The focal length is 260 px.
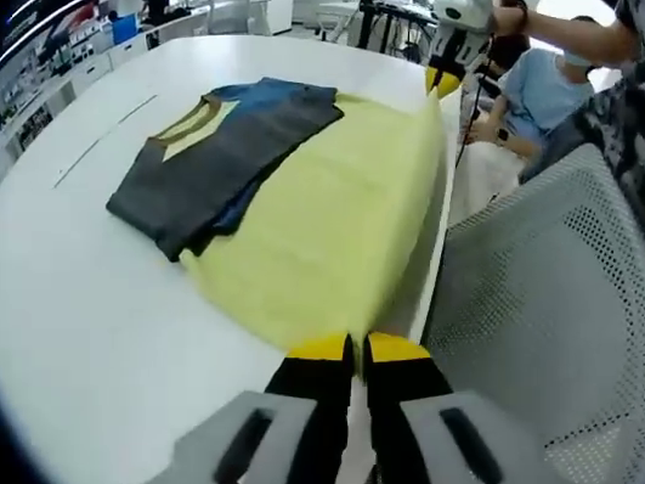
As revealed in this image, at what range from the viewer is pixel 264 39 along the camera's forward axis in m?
0.59

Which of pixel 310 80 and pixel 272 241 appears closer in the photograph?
pixel 272 241

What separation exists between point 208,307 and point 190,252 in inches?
2.09

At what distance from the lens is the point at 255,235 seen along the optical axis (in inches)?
8.63

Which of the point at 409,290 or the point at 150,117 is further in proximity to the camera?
the point at 150,117

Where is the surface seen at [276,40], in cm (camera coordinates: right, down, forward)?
(-16.0, -58.8, 58.3)

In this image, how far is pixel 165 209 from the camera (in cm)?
21.5

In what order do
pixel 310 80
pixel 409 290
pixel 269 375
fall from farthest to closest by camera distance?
pixel 310 80 → pixel 409 290 → pixel 269 375

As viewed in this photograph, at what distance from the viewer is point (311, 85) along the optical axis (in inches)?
14.39

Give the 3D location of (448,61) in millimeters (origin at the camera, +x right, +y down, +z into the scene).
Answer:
(168, -249, 258)

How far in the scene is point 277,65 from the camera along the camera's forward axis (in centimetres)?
44.8

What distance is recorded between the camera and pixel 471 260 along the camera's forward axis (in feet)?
0.65

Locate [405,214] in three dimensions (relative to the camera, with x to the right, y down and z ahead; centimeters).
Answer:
(5.4, -1.8, 16.2)

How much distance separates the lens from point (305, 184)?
0.833 feet

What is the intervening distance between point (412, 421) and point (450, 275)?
0.617ft

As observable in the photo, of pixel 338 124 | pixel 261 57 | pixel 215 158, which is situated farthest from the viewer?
pixel 261 57

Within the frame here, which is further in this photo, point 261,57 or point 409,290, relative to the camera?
point 261,57

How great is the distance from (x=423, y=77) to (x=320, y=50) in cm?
27.2

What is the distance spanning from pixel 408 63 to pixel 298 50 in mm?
288

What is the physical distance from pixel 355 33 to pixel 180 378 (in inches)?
110.77

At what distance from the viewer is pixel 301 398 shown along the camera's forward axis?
0.07 m

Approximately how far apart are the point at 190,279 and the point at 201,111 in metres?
0.28

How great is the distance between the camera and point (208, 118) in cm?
31.4
